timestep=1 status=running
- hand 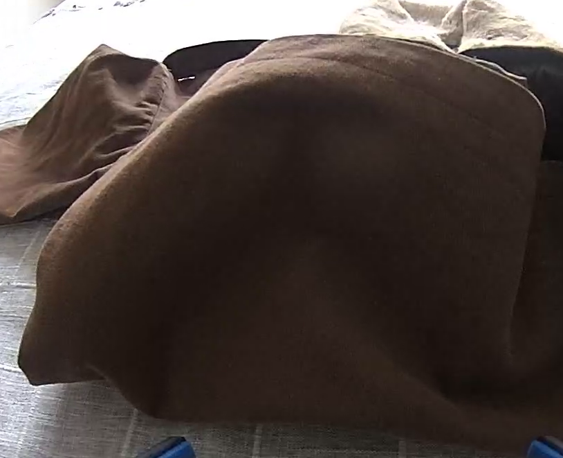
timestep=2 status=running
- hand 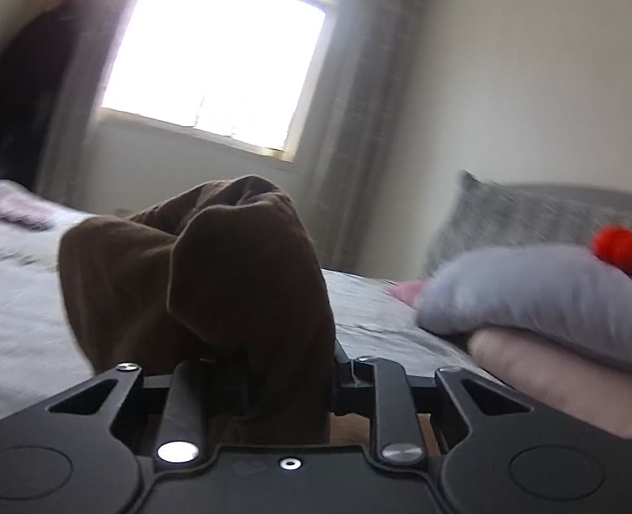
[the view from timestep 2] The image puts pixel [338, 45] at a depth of 238 cm.
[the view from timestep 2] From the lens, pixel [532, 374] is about 72 cm away.
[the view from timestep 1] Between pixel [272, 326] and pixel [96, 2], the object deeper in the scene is pixel [96, 2].
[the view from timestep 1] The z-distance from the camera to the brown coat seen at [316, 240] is 21 cm.
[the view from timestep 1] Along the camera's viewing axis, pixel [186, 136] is 20 cm out.
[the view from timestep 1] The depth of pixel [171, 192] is 20 cm.
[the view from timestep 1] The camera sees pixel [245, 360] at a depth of 22 cm.
